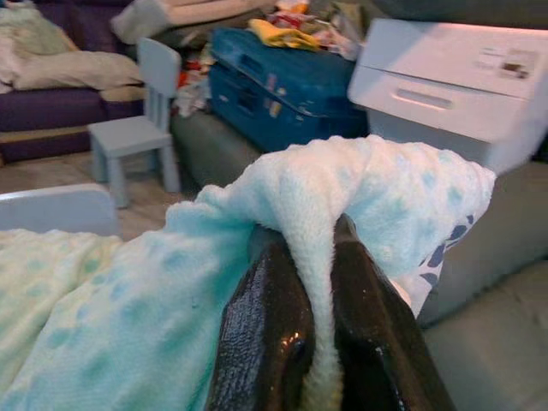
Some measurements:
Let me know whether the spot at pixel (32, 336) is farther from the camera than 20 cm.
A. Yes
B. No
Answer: B
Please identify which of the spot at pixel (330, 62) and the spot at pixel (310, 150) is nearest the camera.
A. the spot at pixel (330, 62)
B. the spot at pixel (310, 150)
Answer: B
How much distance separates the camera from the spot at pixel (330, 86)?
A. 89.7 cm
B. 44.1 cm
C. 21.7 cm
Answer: A
